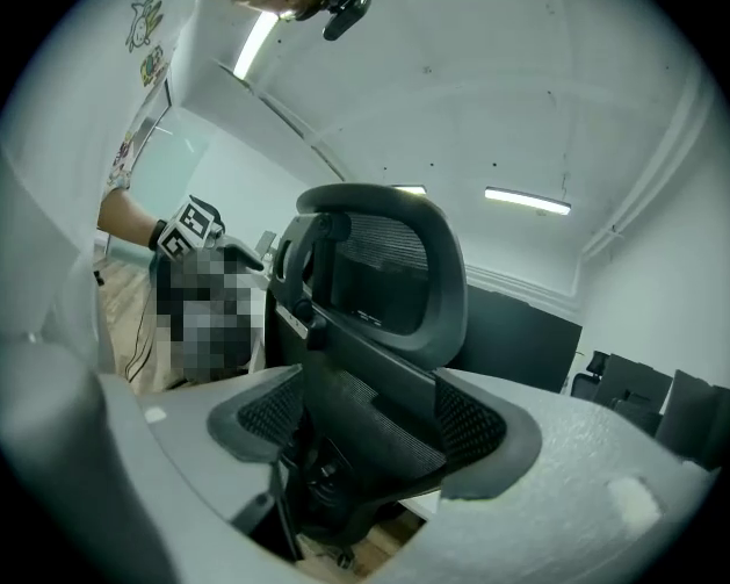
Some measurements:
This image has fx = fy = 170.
[request] Which sits further from the lens, pixel <496, 142> or pixel <452, 186>?
[reply] pixel <452, 186>
[request] Does pixel <317, 297> appear closer to the camera than pixel <457, 228> in this picture?
[reply] yes
[request] Does pixel <523, 280> fall at a range of less than 4 meters from the camera?
[reply] yes
[request] Find the real distance, not the image one, between pixel <496, 142> and pixel <523, 280>. [m]
[reply] 2.19
[request] pixel <337, 298> vs pixel <468, 175>, which is further away
[reply] pixel <468, 175>
[request] how far pixel <452, 186> from pixel <337, 298>
[m]
[reply] 3.33
[request] how far between pixel <468, 175> and pixel <457, 228>
[m]
[reply] 1.04
